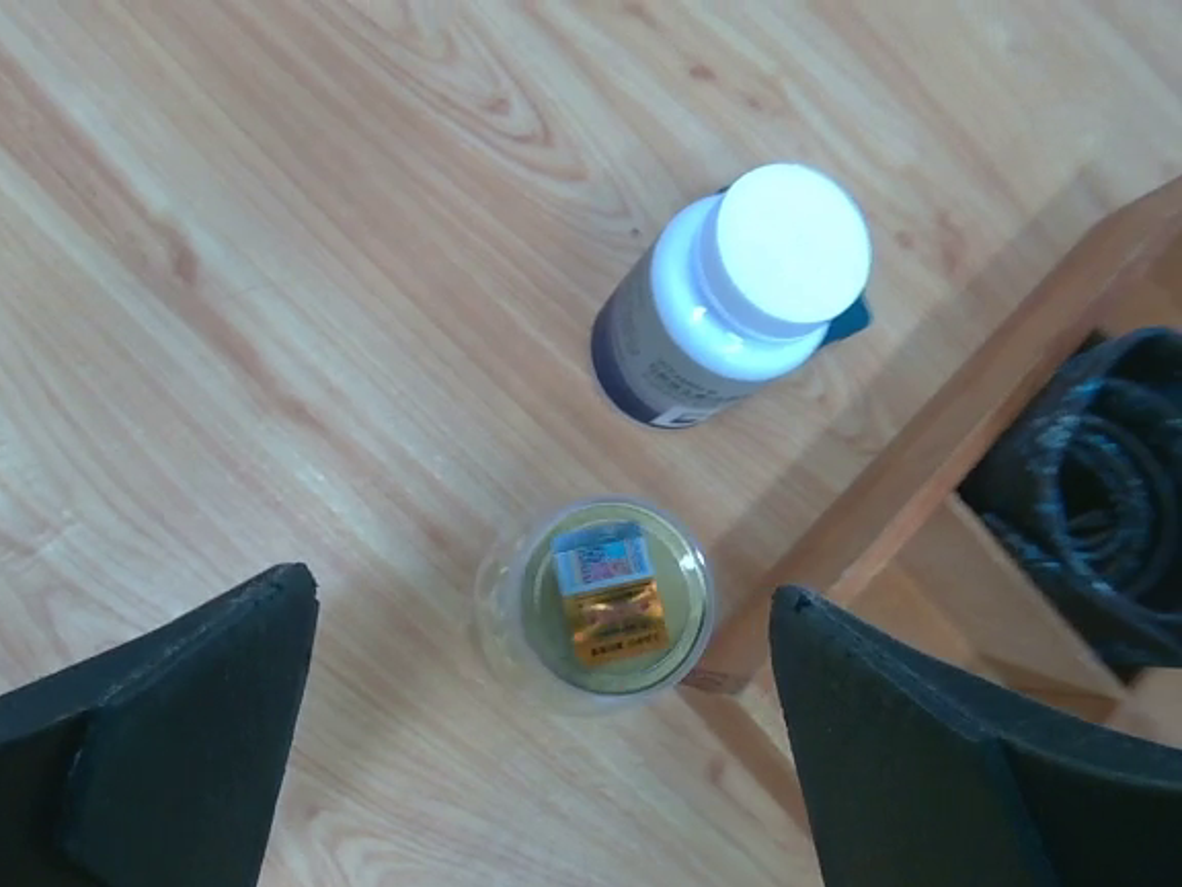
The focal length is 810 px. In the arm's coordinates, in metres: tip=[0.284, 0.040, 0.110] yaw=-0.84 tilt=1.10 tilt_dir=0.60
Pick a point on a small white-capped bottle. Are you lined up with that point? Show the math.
Small white-capped bottle: at (737, 292)
Where the gripper would land if it went straight down: (459, 626)
Gap right in the image ≈ 0.046 m
Gap up in the image ≈ 0.071 m
Image right, in the arm's axes = (cos(yaw), sin(yaw)) = (cos(-0.84), sin(-0.84)) = (0.667, -0.745)
Image up, in the arm's axes = (-sin(yaw), cos(yaw)) = (0.745, 0.667)
Move = gap right × image right + gap up × image up = 0.046 × (0.667, -0.745) + 0.071 × (0.745, 0.667) = (0.084, 0.013) m
New position = tip + move = (0.284, 0.040) + (0.084, 0.013) = (0.368, 0.053) m
Length of the move = √(0.084² + 0.013²) = 0.085 m
Lined up (within 0.02 m)? 0.085 ≥ 0.02, so no
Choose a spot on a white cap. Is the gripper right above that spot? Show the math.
White cap: at (782, 241)
Where the gripper would land if it went straight down: (459, 626)
Gap right in the image ≈ 0.056 m
Gap up in the image ≈ 0.083 m
Image right, in the arm's axes = (cos(yaw), sin(yaw)) = (cos(-0.84), sin(-0.84)) = (0.667, -0.745)
Image up, in the arm's axes = (-sin(yaw), cos(yaw)) = (0.745, 0.667)
Move = gap right × image right + gap up × image up = 0.056 × (0.667, -0.745) + 0.083 × (0.745, 0.667) = (0.099, 0.014) m
New position = tip + move = (0.284, 0.040) + (0.099, 0.014) = (0.383, 0.054) m
Length of the move = √(0.099² + 0.014²) = 0.100 m
Lined up (within 0.02 m)? 0.100 ≥ 0.02, so no
